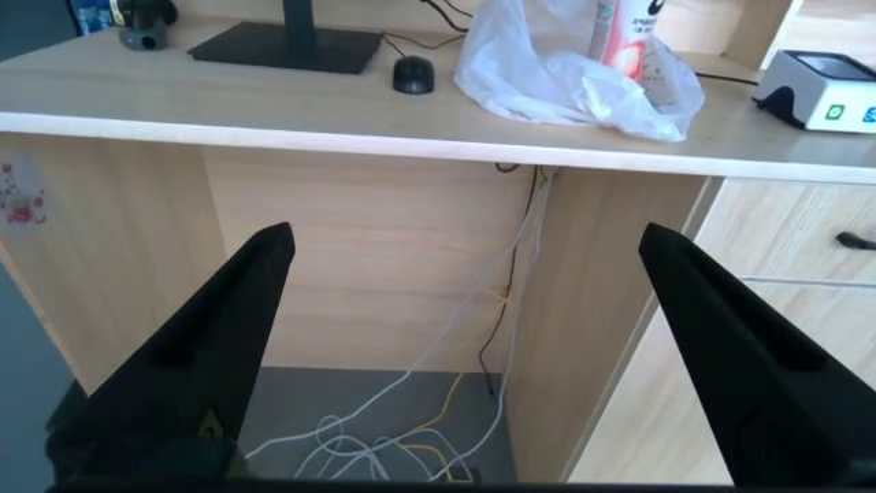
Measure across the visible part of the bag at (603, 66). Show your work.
Actual size ≈ 29.4 cm
Endpoints: (465, 46), (696, 80)
Size in pixels = √((696 − 465)² + (80 − 46)²) = 233 px
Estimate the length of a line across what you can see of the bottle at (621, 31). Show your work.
Actual size ≈ 5.5 cm
Endpoints: (595, 24), (646, 39)
Size in pixels = √((646 − 595)² + (39 − 24)²) = 53 px
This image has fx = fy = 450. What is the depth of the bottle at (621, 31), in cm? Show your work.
Distance from the camera = focal length × actual size / size in pixels = 450 × 5.5 / 53 = 46.7 cm
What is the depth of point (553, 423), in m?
0.927
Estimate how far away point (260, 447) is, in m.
1.172
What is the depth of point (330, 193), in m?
0.992
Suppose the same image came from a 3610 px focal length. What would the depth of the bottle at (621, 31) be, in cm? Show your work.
Distance from the camera = focal length × actual size / size in pixels = 3610 × 5.5 / 53 = 374.6 cm
